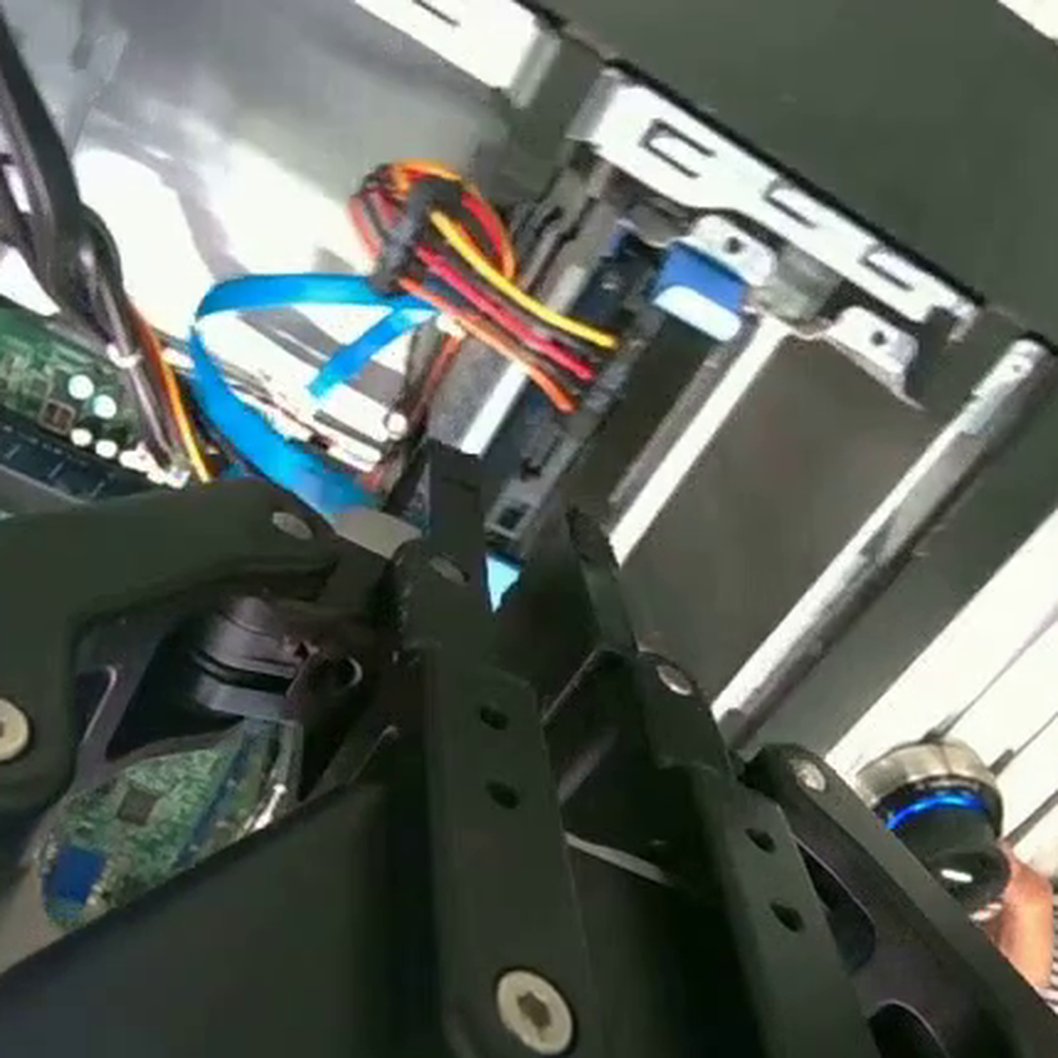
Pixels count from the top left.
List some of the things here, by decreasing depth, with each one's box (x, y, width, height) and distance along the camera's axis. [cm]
- green circuit board: [42, 723, 237, 204], 44.6 cm
- metal drive bracket: [572, 69, 402, 254], 16.3 cm

